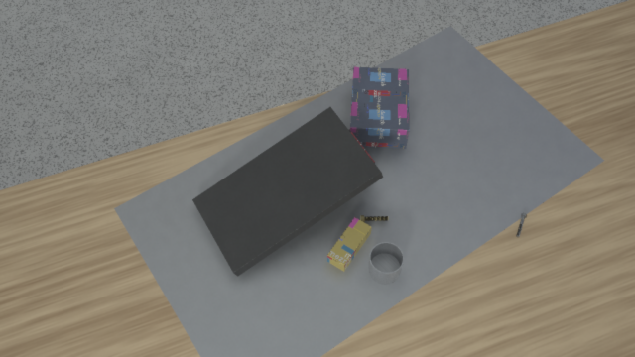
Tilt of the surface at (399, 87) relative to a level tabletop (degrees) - 0°
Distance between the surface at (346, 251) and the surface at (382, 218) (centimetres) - 6.7 cm
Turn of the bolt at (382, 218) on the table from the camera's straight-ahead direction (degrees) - 89°
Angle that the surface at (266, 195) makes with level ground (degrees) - 15°
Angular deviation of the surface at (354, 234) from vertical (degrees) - 90°
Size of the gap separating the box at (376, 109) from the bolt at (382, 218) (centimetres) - 10.4 cm
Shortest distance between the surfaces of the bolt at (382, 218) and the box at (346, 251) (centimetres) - 0.5 cm
